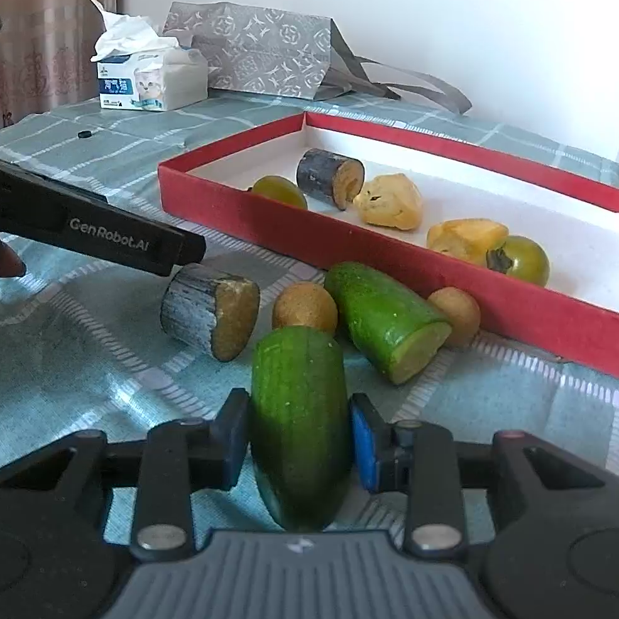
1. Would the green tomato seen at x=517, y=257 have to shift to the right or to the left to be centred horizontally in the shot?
Left
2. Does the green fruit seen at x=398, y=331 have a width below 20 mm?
No
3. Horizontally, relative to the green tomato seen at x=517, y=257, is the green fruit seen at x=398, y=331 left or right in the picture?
Left
